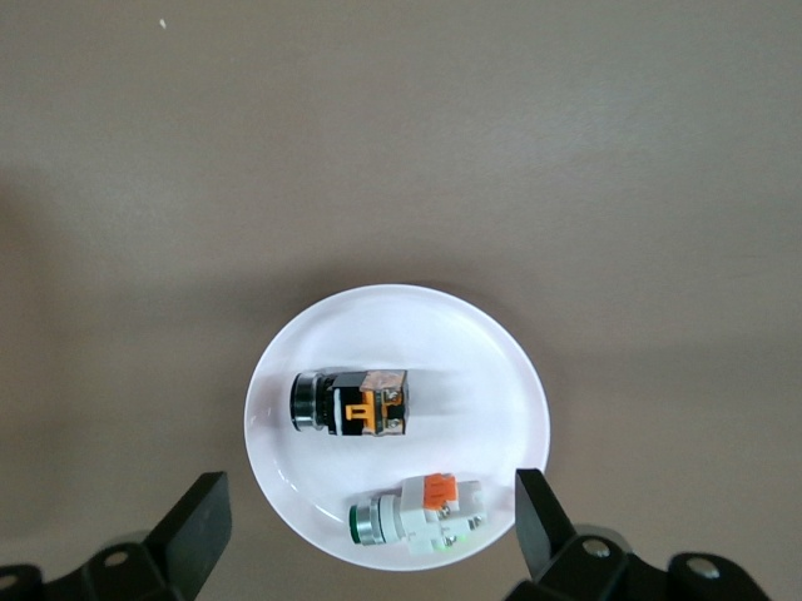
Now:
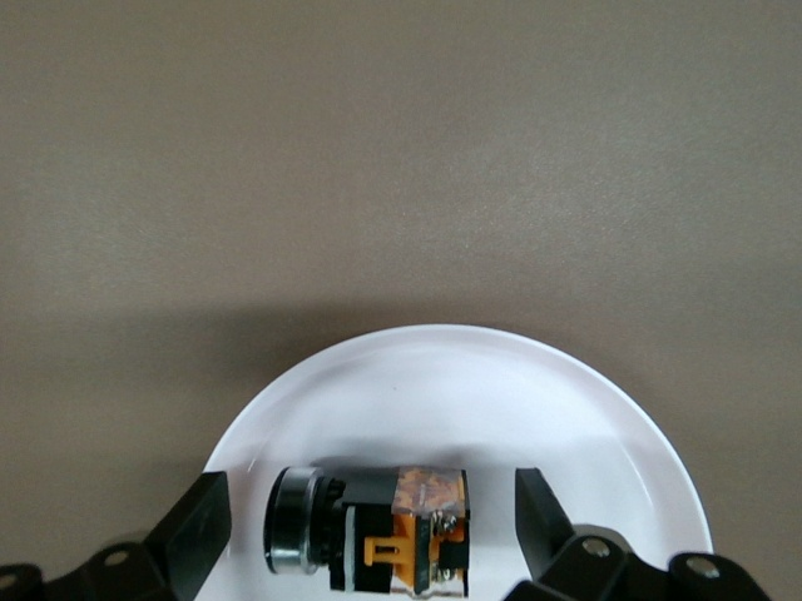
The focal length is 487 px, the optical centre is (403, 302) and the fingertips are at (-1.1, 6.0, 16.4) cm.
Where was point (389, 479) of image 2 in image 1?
[360, 375]
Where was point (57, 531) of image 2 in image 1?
[163, 422]
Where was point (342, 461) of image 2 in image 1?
[334, 369]
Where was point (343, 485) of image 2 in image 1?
[333, 380]
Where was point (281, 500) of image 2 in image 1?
[298, 390]
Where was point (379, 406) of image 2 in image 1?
[353, 334]
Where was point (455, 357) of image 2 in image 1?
[398, 303]
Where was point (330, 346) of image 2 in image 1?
[321, 300]
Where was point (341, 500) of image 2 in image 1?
[331, 386]
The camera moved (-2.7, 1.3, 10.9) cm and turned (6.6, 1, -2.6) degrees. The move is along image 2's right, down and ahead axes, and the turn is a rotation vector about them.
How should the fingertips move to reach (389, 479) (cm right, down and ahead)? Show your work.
In image 1: (360, 375)
Lens distortion: small
With the camera's turn undone = (360, 375) rotated by (-6.6, -1, 2.6) degrees = (346, 431)
Parallax in y = 431 - 479 = -48 px
Pixels from centre = 431 - 302 = 129 px
Depth = (focal length · move down - pixels from centre · move ahead) / parallax = (487 · 1.3 - 129 · 10.9) / (-48) = (633.1 - 1406.1) / (-48) = -773 / (-48) = 16.1 cm
Right of the camera = (x - centre x) · depth / focal length = (389 - 403) · 16.1 / 487 = -0.5 cm
Down from the camera = (y - centre y) · depth / focal length = (479 - 302) · 16.1 / 487 = 5.9 cm
Offset = (right, down, depth) - fingertips = (-0.5, 5.9, 16.1) - (-1.1, 6.0, 16.4) = (0.6, -0.1, -0.3) cm
Between the fingers? yes
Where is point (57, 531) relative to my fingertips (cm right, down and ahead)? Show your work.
In image 1: (163, 422)
Lens distortion: small
With the camera's turn undone = (163, 422) rotated by (-6.6, -1, 2.6) degrees = (137, 473)
Parallax in x = 137 - 57 = 80 px
Pixels from centre = 137 - 403 = -266 px
Depth = (focal length · move right - pixels from centre · move ahead) / parallax = (487 · (-2.7) - (-266) · 10.9) / 80 = (-1314.9 - (-2899.4)) / 80 = 1584.5 / 80 = 19.8 cm
Right of the camera ≈ -14.3 cm
Down from the camera ≈ 9.5 cm
Offset = (right, down, depth) - fingertips = (-14.3, 9.5, 19.8) - (-1.1, 6.0, 16.4) = (-13.2, 3.5, 3.4) cm
Between the fingers? no
